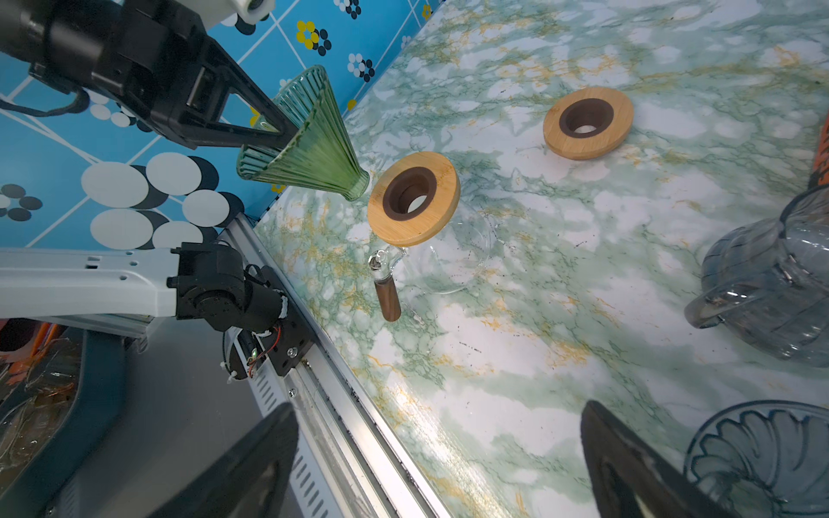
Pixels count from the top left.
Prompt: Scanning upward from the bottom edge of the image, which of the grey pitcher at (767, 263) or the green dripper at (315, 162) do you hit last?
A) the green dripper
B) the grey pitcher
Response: A

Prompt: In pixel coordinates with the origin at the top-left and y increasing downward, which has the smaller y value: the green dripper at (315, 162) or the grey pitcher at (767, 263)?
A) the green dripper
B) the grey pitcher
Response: A

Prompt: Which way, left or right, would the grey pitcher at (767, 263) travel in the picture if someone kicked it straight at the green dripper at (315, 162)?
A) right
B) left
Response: B

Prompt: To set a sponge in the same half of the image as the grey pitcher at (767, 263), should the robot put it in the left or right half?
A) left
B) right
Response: B

